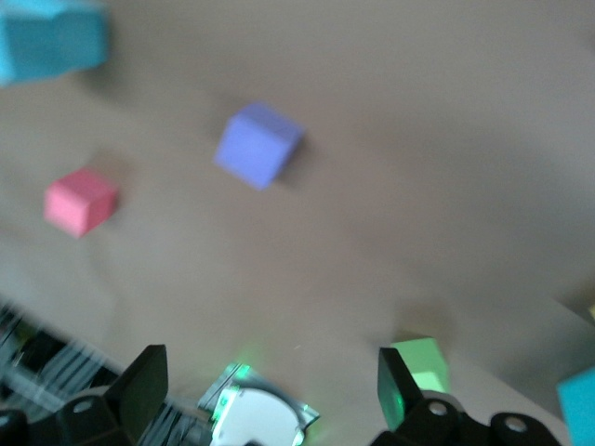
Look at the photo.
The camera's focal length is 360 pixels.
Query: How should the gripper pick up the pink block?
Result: Line the fingers up with two opposite flat sides of it and close them gently.
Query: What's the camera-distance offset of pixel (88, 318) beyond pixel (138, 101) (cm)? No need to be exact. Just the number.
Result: 27
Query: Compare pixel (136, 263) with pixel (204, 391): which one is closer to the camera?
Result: pixel (136, 263)
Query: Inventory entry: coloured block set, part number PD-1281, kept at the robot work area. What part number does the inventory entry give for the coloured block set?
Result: The part number given for the coloured block set is PD-1281.
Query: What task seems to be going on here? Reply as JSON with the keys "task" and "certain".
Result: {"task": "picking up or sorting coloured blocks", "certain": false}
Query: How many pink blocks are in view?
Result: Just one
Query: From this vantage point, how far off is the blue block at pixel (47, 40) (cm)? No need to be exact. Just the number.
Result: 36
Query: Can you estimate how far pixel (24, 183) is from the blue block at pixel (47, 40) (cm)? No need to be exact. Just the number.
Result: 32
